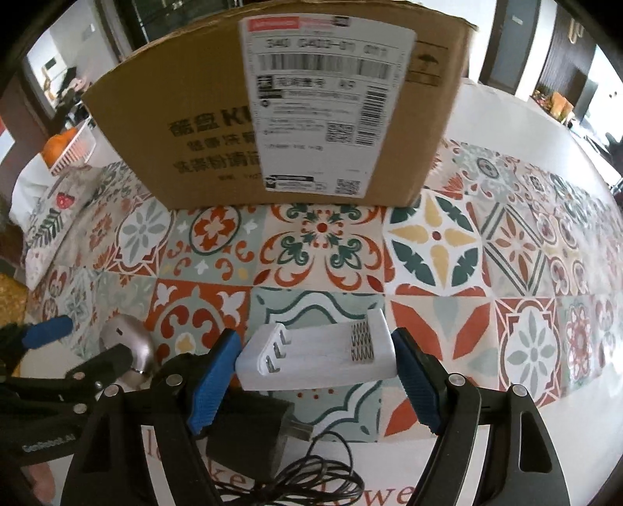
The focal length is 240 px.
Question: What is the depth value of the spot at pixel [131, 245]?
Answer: 7.6 inches

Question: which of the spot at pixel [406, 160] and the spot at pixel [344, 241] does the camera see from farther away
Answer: the spot at pixel [344, 241]

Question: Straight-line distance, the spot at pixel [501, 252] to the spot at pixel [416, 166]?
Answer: 4.4 inches

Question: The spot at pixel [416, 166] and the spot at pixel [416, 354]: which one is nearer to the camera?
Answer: the spot at pixel [416, 354]

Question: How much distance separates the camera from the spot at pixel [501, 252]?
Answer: 6.4 inches

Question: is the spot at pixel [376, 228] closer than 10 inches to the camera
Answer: yes

